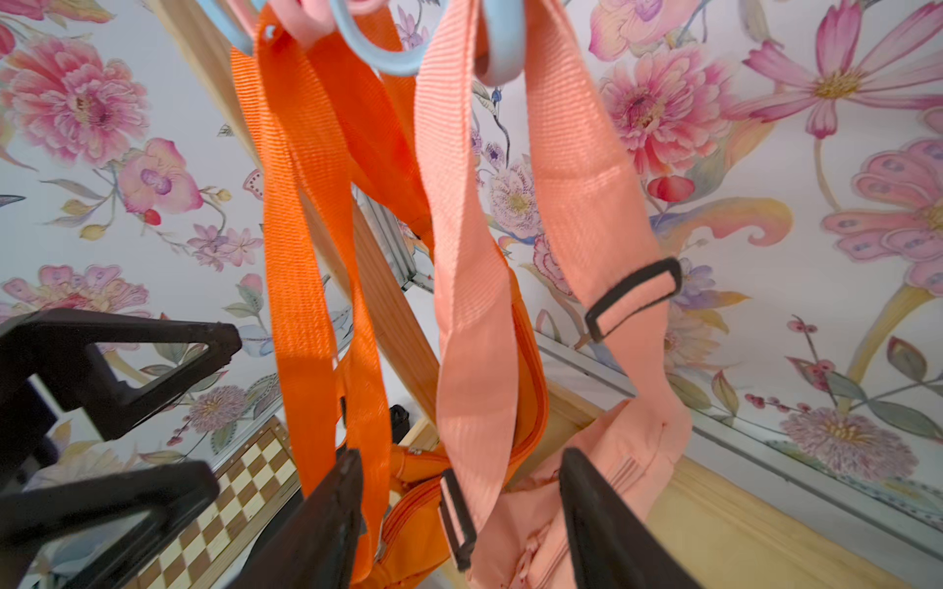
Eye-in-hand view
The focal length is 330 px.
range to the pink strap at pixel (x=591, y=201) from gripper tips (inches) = 3.5
